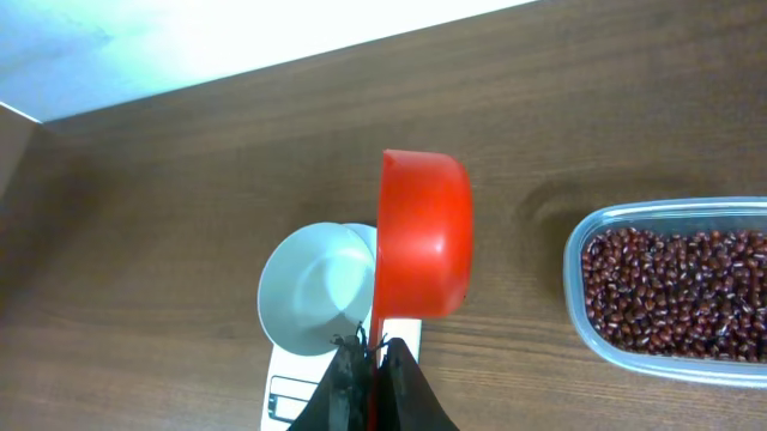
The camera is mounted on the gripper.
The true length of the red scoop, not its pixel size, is 4 centimetres.
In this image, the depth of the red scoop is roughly 9 centimetres.
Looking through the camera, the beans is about 27 centimetres away.
